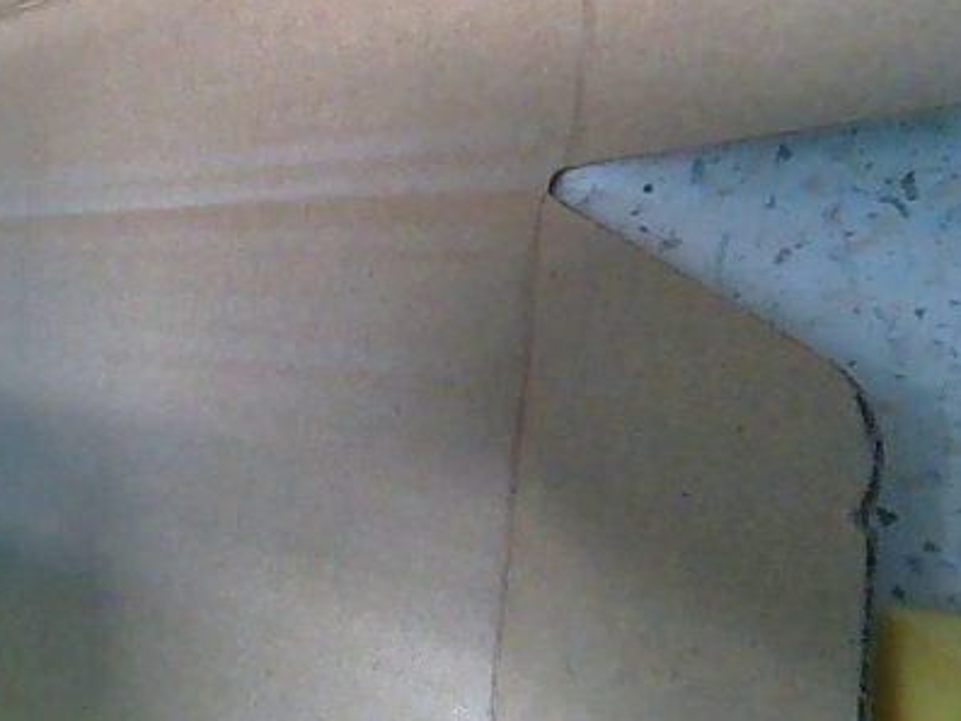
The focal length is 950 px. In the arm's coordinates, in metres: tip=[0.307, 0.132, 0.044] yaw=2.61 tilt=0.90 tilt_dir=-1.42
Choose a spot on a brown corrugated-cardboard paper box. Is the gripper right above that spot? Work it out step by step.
Brown corrugated-cardboard paper box: pixel (340, 516)
Where the gripper would land: (540, 624)
Error right in the image ≈ -0.033 m
Error up in the image ≈ 0.013 m
Image right, in the arm's axes = (cos(yaw), sin(yaw)) = (cos(2.61), sin(2.61)) = (-0.862, 0.507)
Image up, in the arm's axes = (-sin(yaw), cos(yaw)) = (-0.507, -0.862)
Move = error right × image right + error up × image up = -0.033 × (-0.862, 0.507) + 0.013 × (-0.507, -0.862) = (0.022, -0.028) m
Goal = tip + move = (0.307, 0.132) + (0.022, -0.028) = (0.329, 0.104) m
Length of the move = √(0.022² + (-0.028)²) = 0.036 m
Lined up (within 0.02 m)? 0.036 ≥ 0.02, so no
